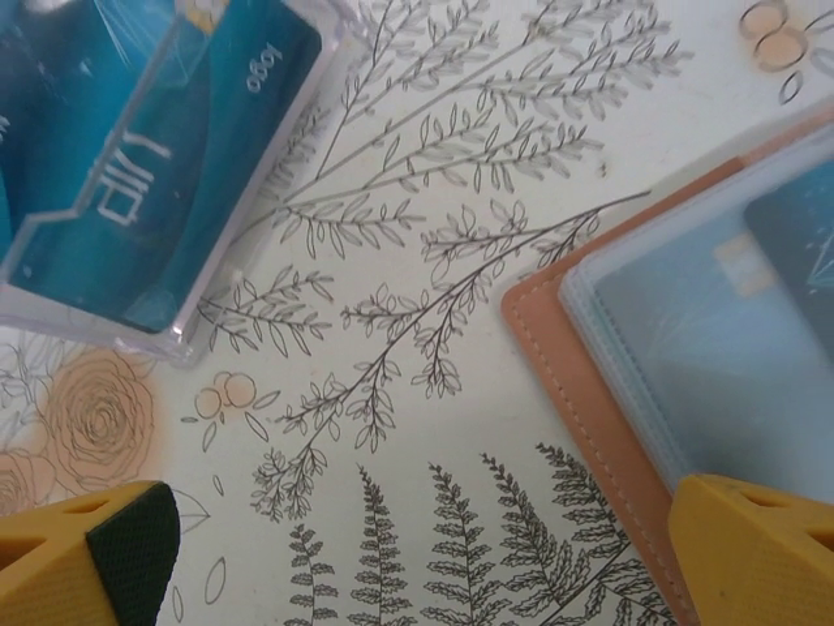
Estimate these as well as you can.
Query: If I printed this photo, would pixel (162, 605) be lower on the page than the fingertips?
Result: Yes.
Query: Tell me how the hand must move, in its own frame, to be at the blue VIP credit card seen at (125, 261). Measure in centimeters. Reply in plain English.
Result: 7.1 cm to the left, 3.0 cm up and 4.6 cm forward in the hand's frame.
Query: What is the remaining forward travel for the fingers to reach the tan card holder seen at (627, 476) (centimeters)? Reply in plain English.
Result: The tan card holder seen at (627, 476) is 1.5 cm ahead.
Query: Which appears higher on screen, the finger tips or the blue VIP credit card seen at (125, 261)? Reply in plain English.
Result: The blue VIP credit card seen at (125, 261) is higher in the photo.
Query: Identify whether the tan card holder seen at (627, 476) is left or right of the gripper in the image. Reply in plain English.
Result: Confirmed: right.
